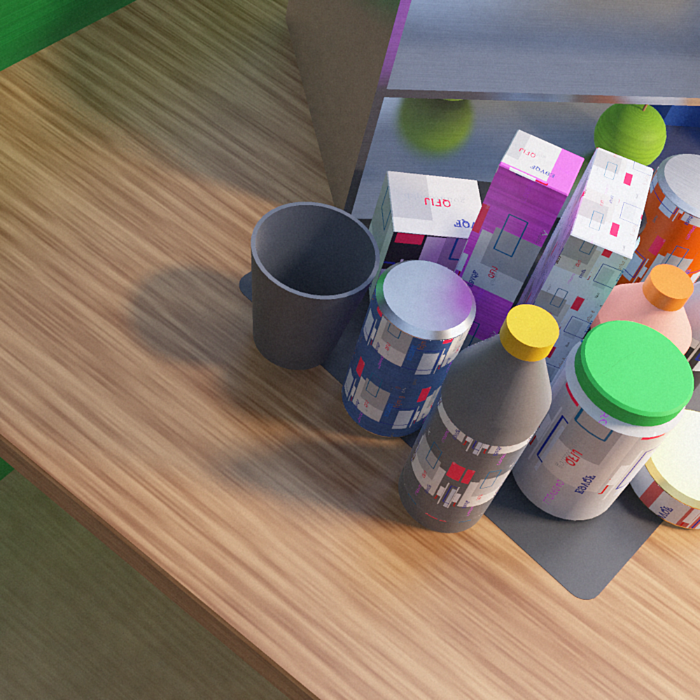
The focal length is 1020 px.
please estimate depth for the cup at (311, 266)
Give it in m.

about 0.749 m

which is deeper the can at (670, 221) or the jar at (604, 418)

the can

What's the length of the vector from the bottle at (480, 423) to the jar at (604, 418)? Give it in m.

about 0.087 m

